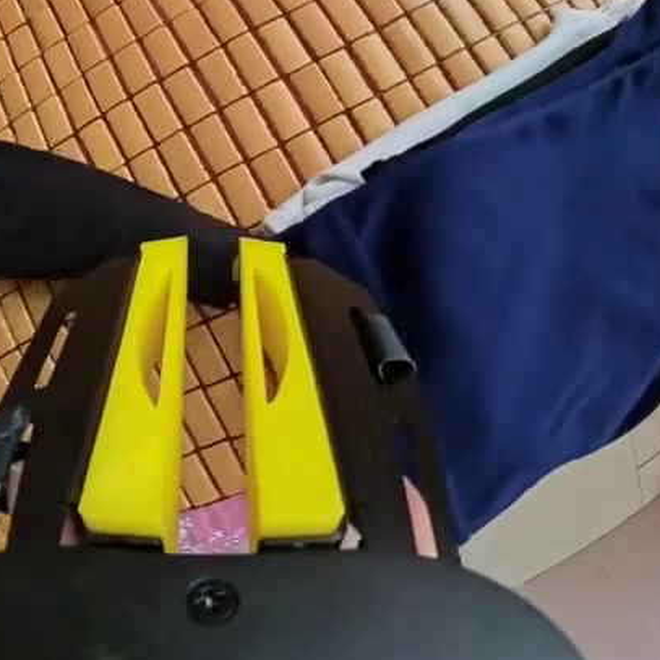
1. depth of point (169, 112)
around 0.261 m
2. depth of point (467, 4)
around 0.256 m
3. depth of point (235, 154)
around 0.267 m
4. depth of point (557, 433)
around 0.229 m
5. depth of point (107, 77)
around 0.254 m
